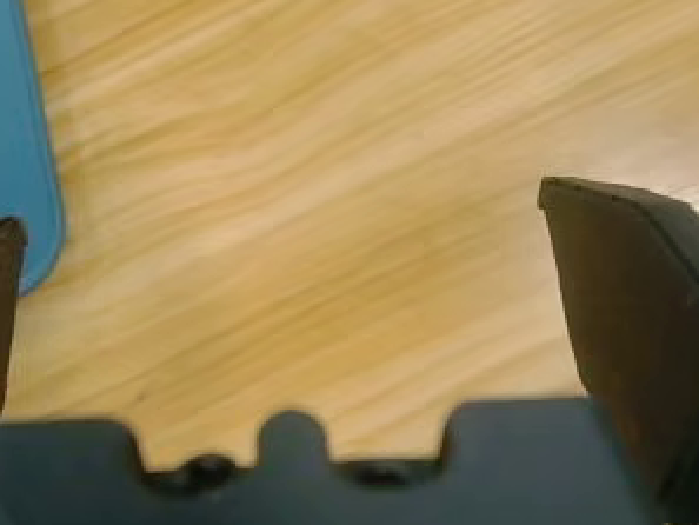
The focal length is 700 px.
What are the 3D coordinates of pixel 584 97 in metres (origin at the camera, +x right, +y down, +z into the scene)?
(0.099, -0.070, 0.306)

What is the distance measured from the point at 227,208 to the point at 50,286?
0.287 ft

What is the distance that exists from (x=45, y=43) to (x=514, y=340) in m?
0.246

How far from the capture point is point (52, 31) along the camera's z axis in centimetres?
30.8

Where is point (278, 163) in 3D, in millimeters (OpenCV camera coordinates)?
(-31, -44, 306)

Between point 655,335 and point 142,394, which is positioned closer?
point 655,335

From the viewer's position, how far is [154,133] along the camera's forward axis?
1.006 ft

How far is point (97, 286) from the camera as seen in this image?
11.96 inches

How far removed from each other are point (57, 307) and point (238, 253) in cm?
8.6

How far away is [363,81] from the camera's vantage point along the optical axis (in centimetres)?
30.7

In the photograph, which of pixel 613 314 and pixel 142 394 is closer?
pixel 613 314

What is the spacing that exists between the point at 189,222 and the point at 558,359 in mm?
169

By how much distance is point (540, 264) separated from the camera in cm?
30.4

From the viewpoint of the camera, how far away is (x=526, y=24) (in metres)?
0.308

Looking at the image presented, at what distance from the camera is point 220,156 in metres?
0.306

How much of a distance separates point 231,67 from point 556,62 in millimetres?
140

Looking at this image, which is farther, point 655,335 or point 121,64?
point 121,64

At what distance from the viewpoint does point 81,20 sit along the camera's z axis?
0.309 meters

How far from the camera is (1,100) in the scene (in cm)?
30.6

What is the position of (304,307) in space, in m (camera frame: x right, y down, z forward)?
(-0.020, 0.019, 0.303)

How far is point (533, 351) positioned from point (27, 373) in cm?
22.2
